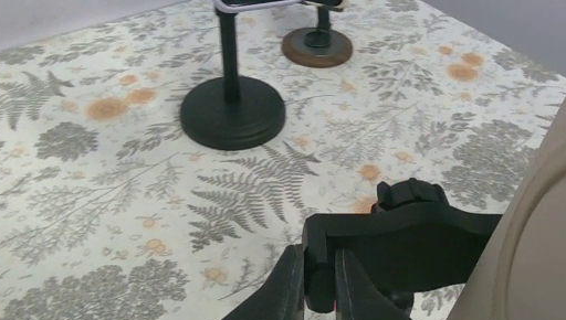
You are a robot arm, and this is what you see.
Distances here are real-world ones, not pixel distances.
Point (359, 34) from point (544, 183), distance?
Roughly 591 millimeters
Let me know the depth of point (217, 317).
Roughly 352 millimeters
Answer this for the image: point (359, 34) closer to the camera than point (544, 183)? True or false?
False
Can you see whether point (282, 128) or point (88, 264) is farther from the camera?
Point (282, 128)
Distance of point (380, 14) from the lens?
Roughly 714 millimeters
